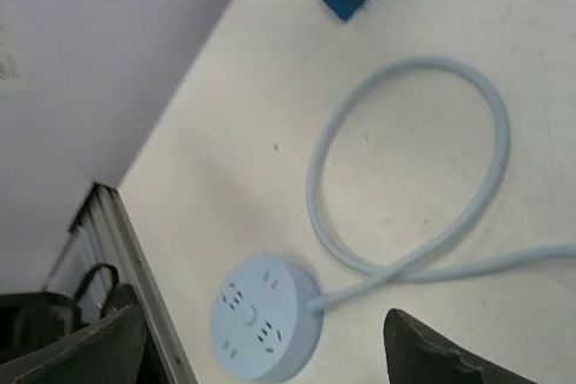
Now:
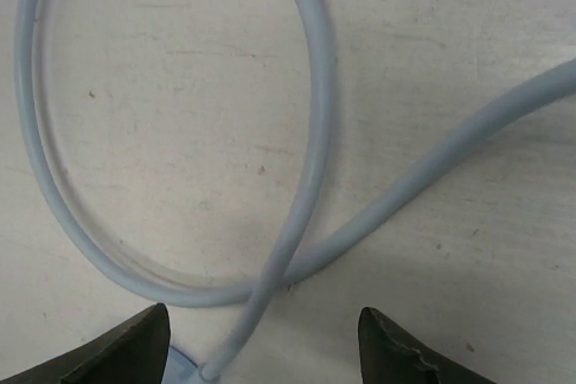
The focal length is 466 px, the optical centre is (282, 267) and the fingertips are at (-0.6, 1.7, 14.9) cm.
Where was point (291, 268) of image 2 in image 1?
[404, 274]
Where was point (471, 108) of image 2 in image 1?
[536, 246]
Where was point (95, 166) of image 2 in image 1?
[342, 171]
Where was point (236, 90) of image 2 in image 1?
[439, 180]
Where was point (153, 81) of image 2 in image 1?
[403, 151]
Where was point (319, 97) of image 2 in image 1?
[474, 206]
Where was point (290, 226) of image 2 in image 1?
[417, 254]
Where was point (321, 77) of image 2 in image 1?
[481, 198]
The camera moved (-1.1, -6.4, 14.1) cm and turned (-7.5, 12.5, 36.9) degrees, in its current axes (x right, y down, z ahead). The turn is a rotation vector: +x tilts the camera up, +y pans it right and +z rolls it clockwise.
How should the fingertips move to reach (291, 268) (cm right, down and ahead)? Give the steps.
Match in image 1: (404, 274)
Lens distortion: small
Corrected for the turn = (404, 274) rotated by (7.5, -12.5, -36.9) degrees = (269, 175)
Shift in y = 175 - 268 = -93 px
Pixels from centre = 175 - 267 = -92 px
Depth = (focal length * move down - pixels from centre * move ahead) / shift = (466 * (-6.4) - (-92) * 14.1) / (-93) = (-2982.4 - (-1297.2)) / (-93) = -1685.2 / (-93) = 18.1 cm
Right of the camera = (x - centre x) * depth / focal length = (291 - 282) * 18.1 / 466 = 0.3 cm
Down from the camera = (y - centre y) * depth / focal length = (268 - 267) * 18.1 / 466 = 0.0 cm
From the fingertips = (right, down, depth) - fingertips = (0.3, 0.0, 18.1) - (-0.6, 1.7, 14.9) = (0.9, -1.7, 3.2) cm
Between the fingers? no
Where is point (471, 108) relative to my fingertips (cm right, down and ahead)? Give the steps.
Match in image 1: (536, 246)
Lens distortion: small
Corrected for the turn = (536, 246) rotated by (7.5, -12.5, -36.9) degrees = (351, 80)
Shift in x = 351 - 471 = -120 px
Pixels from centre = 351 - 282 = 69 px
Depth = (focal length * move right - pixels from centre * move ahead) / shift = (466 * (-1.1) - 69 * 14.1) / (-120) = (-512.6 - 972.9) / (-120) = -1485.5 / (-120) = 12.4 cm
Right of the camera = (x - centre x) * depth / focal length = (471 - 282) * 12.4 / 466 = 5.0 cm
Down from the camera = (y - centre y) * depth / focal length = (108 - 267) * 12.4 / 466 = -4.2 cm
From the fingertips = (right, down, depth) - fingertips = (5.0, -4.2, 12.4) - (-0.6, 1.7, 14.9) = (5.6, -5.9, -2.5) cm
Between the fingers? no
